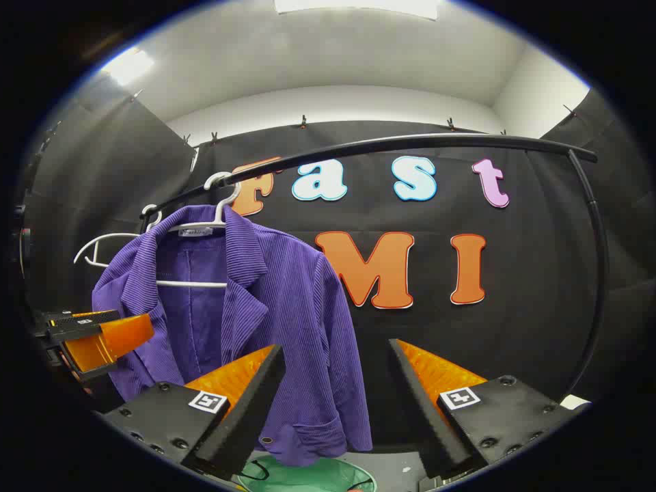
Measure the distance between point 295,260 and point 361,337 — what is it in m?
0.59

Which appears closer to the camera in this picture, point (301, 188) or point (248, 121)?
point (301, 188)

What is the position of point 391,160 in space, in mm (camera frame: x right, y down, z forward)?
(276, -427, 867)

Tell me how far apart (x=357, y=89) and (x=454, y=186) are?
1438 millimetres

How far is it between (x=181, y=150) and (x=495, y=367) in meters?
2.07

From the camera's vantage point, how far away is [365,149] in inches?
8.74

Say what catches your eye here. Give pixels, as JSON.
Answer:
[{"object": "green hamper", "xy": [307, 476]}]

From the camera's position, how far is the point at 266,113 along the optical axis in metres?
1.49

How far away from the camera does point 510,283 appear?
685mm

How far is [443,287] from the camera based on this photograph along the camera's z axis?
740mm

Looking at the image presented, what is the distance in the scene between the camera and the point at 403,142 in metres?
0.21

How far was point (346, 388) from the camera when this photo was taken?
33.8 centimetres

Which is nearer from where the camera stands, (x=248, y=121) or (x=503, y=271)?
(x=503, y=271)

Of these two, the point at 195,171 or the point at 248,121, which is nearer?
the point at 195,171

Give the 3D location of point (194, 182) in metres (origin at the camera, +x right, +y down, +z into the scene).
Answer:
(-0.761, -0.415, 1.038)

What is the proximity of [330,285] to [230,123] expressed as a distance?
1.95 meters

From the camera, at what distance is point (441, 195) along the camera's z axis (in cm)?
80.2

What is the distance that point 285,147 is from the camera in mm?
967
